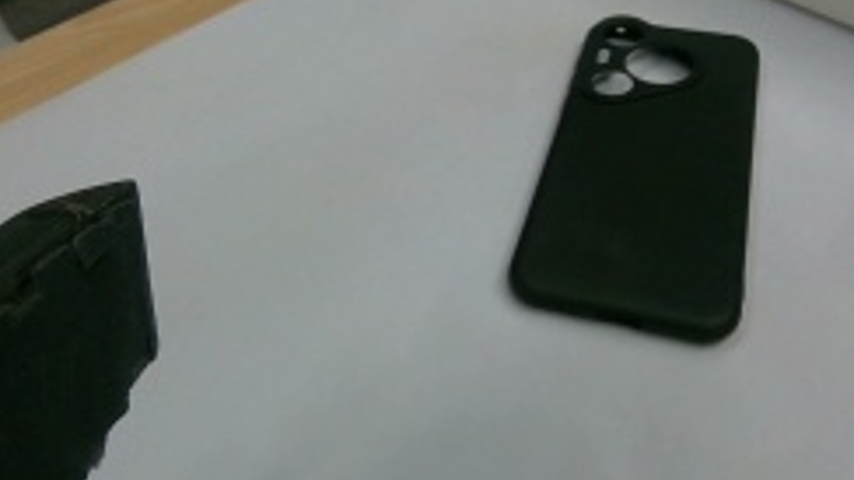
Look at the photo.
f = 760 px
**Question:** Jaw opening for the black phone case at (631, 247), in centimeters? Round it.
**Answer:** Somewhere near 7 cm.

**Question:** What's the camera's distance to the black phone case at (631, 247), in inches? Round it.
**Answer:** 10 in, roughly.

